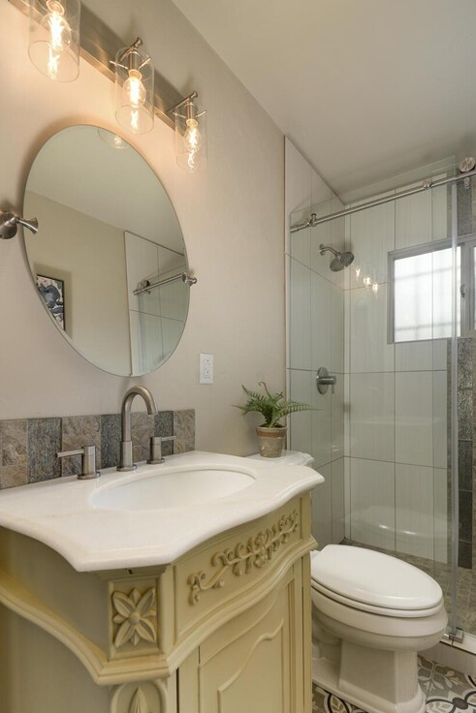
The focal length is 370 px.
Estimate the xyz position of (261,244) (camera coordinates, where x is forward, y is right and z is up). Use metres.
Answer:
(1.69, 0.11, 0.48)

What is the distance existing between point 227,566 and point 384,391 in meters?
1.43

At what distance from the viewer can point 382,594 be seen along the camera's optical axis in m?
1.11

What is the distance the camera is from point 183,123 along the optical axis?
129 cm

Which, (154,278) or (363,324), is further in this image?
(363,324)

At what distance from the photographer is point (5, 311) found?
2.78 ft

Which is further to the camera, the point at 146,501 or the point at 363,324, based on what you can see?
the point at 363,324

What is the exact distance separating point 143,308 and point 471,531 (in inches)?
76.7

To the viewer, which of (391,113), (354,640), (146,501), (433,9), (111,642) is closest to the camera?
(111,642)

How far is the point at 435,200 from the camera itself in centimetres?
173

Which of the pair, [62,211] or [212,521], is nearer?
[212,521]

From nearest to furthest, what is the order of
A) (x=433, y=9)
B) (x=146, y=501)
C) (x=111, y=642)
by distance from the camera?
(x=111, y=642)
(x=146, y=501)
(x=433, y=9)

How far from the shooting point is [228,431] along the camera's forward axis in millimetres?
1411

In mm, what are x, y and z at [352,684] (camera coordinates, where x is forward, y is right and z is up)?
(1171, 402, -1158)

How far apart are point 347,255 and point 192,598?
5.92 ft

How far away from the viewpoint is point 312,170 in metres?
2.13

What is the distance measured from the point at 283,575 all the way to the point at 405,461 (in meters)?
1.19

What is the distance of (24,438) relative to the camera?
82 cm

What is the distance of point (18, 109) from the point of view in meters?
0.91

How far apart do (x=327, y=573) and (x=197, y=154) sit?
1.51m

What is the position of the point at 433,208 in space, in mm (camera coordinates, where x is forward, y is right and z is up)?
(1731, 892, 657)

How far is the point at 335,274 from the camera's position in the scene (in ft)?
6.60

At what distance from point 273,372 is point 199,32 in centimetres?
127
